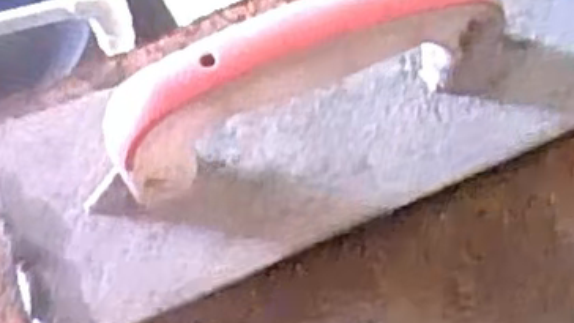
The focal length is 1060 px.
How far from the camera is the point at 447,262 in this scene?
0.397m

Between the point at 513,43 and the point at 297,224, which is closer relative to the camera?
the point at 297,224

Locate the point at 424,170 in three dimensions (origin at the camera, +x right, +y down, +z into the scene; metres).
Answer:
(0.054, 0.004, 0.415)

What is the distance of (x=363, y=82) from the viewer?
0.443 meters

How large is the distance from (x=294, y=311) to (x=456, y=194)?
79 millimetres

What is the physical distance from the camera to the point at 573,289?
1.285 feet

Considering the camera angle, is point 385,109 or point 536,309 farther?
point 385,109

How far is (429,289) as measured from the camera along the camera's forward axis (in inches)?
15.43

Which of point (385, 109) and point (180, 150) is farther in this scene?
point (385, 109)

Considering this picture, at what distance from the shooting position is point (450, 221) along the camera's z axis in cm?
40.6

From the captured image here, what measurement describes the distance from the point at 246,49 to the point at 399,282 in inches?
4.07

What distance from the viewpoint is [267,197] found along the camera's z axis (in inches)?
16.35

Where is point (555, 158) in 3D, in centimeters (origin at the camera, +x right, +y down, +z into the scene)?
(10.7, -0.1, 41.9)

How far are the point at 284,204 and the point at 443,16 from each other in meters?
0.094

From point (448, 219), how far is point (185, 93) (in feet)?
0.371

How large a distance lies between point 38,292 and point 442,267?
0.150m

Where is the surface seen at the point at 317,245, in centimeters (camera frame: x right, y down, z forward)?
(1.2, 3.2, 40.0)

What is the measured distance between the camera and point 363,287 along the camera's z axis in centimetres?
39.4

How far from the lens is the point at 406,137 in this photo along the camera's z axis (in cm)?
42.3

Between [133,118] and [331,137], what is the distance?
87mm

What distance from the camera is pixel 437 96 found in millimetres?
435
